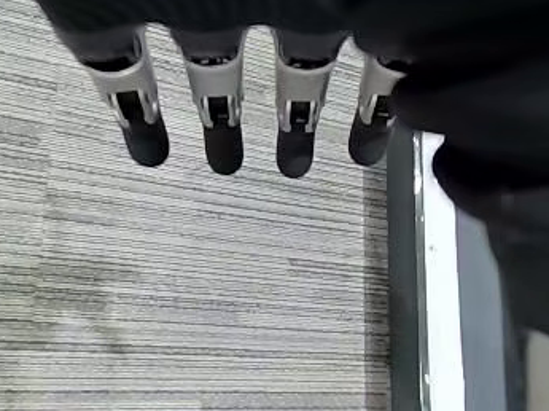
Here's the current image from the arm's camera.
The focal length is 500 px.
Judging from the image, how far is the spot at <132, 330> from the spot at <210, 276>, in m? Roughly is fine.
0.12m.
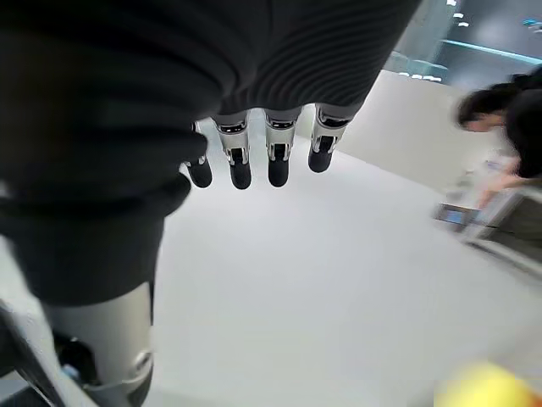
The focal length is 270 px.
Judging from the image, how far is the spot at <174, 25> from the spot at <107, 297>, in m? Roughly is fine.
0.05m.
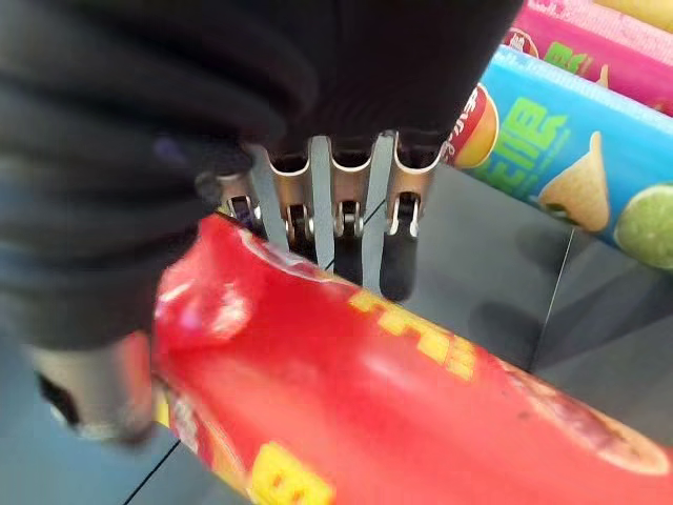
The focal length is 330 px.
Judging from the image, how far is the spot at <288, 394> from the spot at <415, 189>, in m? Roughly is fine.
0.08m.
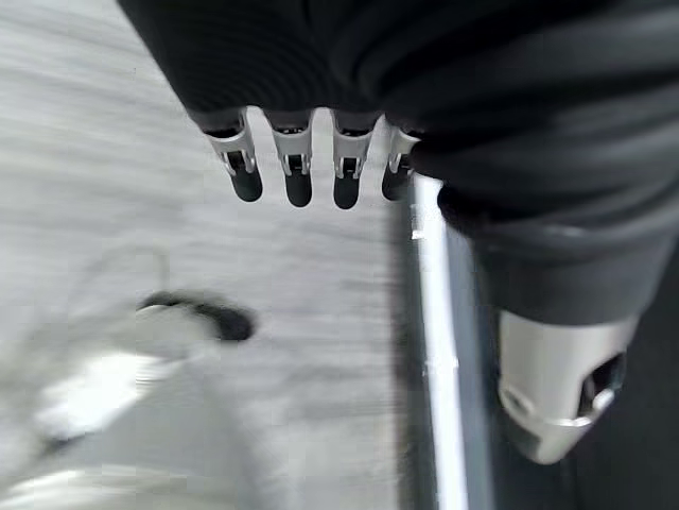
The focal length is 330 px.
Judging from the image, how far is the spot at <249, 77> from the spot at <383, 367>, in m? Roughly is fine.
0.71m.
